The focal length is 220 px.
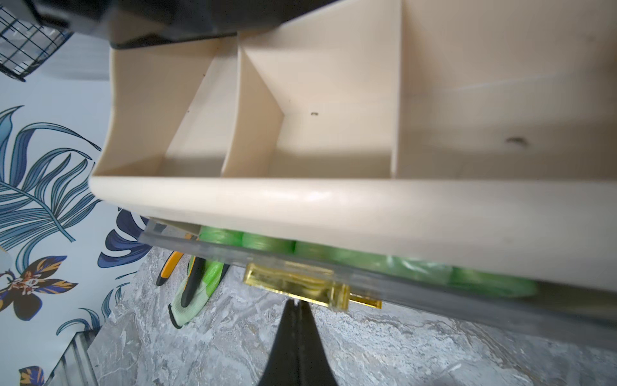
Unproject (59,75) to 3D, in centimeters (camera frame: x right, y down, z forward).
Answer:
(-37.7, -16.7, 34.0)

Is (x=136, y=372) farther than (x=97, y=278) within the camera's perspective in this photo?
No

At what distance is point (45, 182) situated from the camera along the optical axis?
14.10 inches

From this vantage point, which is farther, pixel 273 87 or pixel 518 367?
pixel 518 367

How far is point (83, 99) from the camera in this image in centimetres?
36.8

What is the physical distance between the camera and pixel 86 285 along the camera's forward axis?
1.430 feet

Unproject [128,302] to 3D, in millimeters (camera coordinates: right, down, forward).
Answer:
(-334, 208, 423)

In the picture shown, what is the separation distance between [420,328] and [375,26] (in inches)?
10.60

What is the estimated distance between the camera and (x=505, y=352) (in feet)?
0.651

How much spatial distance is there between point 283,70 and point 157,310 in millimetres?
458

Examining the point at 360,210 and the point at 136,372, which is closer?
the point at 360,210

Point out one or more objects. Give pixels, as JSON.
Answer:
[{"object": "green rolls", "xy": [267, 243]}, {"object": "yellow handle", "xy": [301, 283]}]

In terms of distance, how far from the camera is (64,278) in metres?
0.406

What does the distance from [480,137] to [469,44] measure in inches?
0.98

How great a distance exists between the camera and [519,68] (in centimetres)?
6.2

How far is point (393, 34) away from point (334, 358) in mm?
292

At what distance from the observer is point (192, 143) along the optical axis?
127 mm

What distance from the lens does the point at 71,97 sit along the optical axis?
35.6 cm
